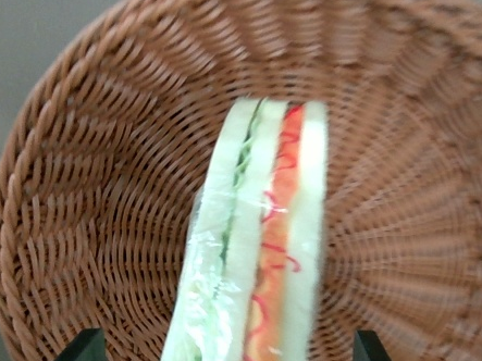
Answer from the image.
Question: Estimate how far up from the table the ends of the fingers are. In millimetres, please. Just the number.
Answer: 94

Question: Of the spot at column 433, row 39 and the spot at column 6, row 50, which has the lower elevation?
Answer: spot at column 6, row 50

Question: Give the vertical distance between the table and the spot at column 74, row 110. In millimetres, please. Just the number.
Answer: 45

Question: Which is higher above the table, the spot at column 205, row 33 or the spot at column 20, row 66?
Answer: spot at column 205, row 33

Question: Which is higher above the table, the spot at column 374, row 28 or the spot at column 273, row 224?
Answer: spot at column 273, row 224

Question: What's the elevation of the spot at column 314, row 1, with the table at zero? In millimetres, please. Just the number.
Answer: 45

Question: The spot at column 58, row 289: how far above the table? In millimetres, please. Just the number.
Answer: 33

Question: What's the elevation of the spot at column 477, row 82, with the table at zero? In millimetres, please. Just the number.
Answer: 43

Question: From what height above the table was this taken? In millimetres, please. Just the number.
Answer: 244

